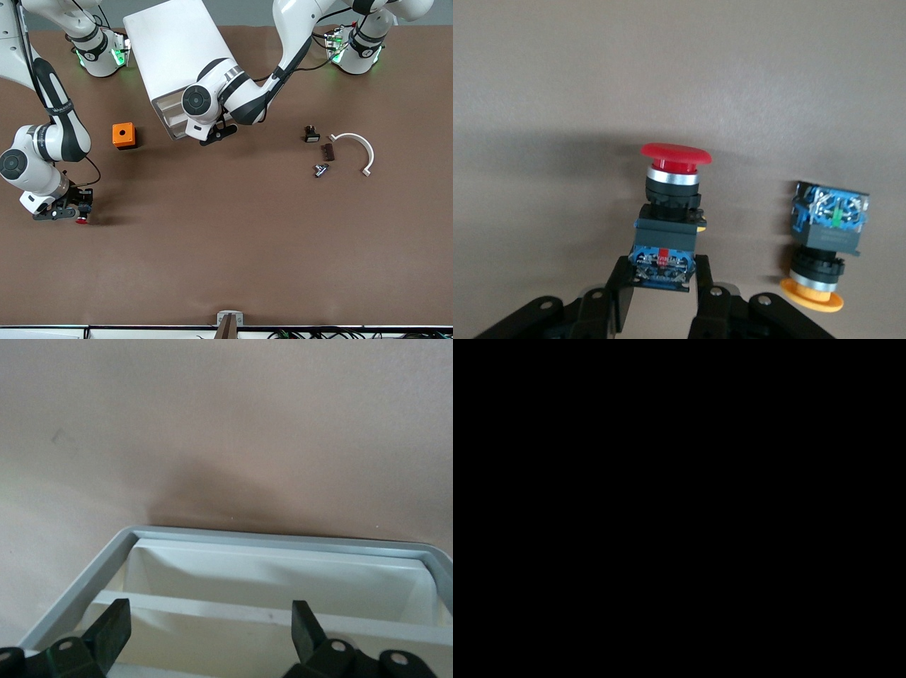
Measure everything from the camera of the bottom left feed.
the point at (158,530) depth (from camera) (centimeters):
26.2
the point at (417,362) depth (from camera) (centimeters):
17.0
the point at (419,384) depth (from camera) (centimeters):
17.5
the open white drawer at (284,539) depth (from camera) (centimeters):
24.3
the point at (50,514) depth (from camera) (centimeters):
30.4
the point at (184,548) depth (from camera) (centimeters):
25.2
